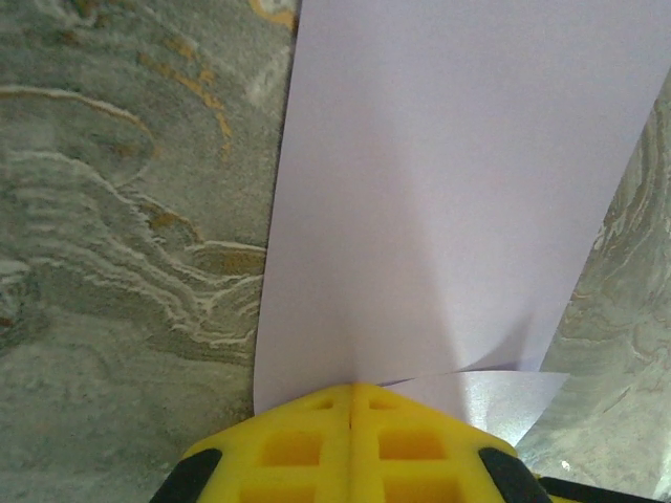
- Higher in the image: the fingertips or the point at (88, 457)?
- The fingertips
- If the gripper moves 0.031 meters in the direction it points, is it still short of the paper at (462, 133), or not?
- No
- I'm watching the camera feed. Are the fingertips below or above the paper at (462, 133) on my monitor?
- Below
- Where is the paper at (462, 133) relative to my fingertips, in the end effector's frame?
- Right by 2.3 centimeters, up by 5.8 centimeters, forward by 1.6 centimeters
